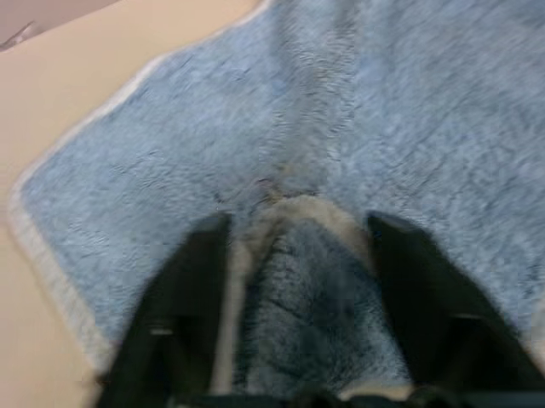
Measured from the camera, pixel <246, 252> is 10.7 cm away.
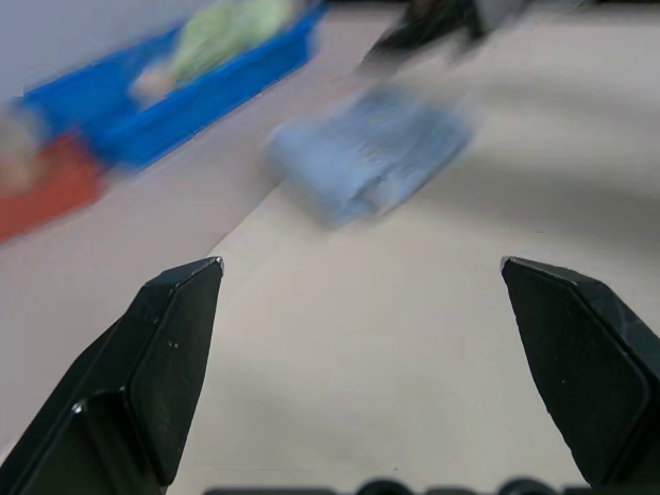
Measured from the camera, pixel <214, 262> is 9.6 cm away.
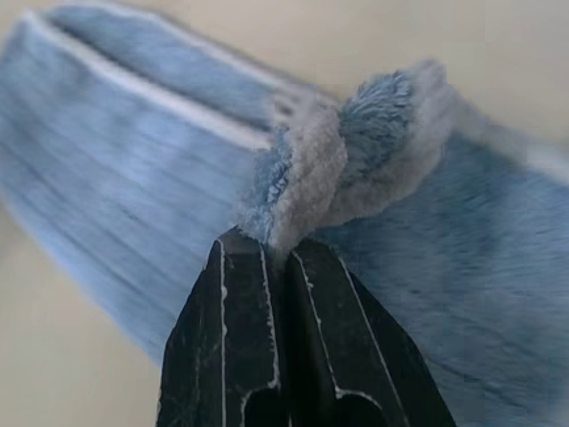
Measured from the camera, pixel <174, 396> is 6.3 cm away.
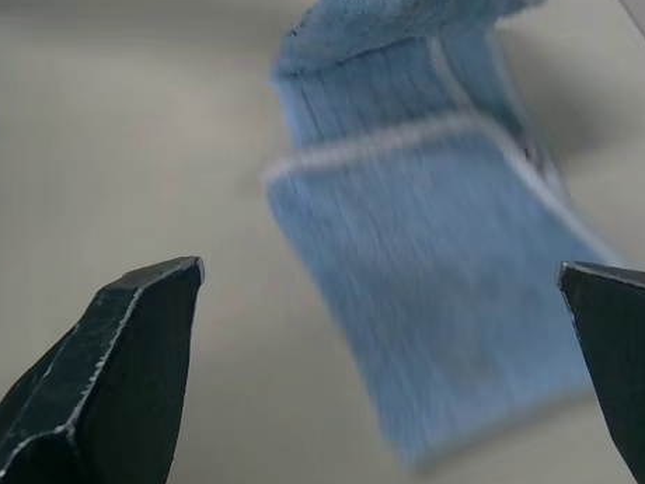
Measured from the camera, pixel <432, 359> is 22.6 cm away.
